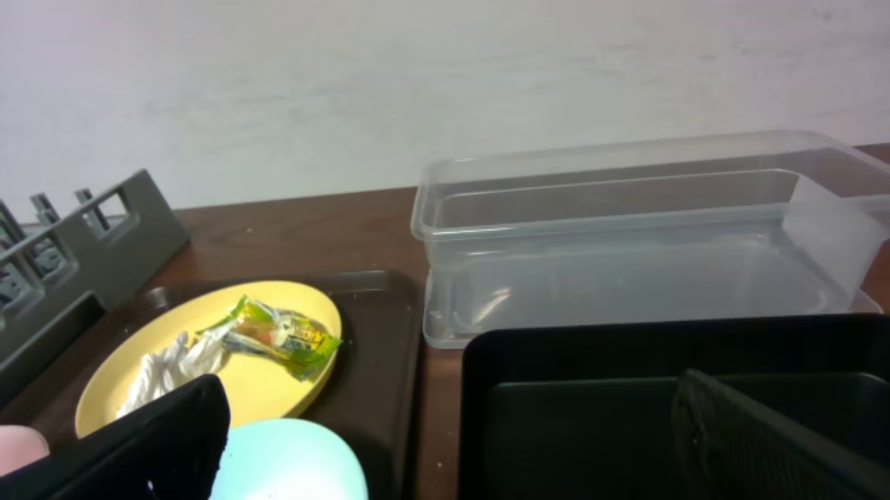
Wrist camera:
**In a 180-degree rotated copy of this photo, is the gripper to the left of the wrapper at pixel (285, 334)?**
Yes

**To tow the wrapper at pixel (285, 334) closer to the centre of the photo, which side of it should the rope be tied to, left or right?**
Right

